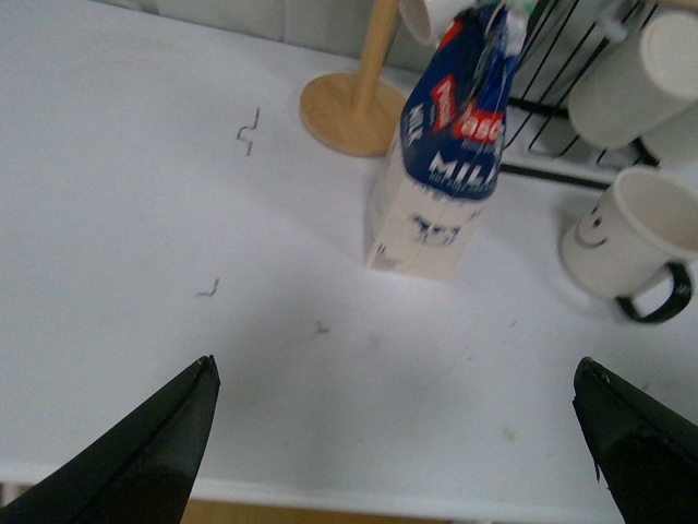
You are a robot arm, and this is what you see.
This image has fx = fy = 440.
In camera coordinates, the surface at (500,459) has a depth of 0.300 m.
Between the surface at (96,211) and the surface at (669,307), the distance is 0.470 m.
The scene depth at the surface at (552,335) is 0.366 m.
The surface at (96,211) lies at roughly 0.351 m from the camera.
In this image, the depth of the surface at (633,437) is roughly 0.080 m.
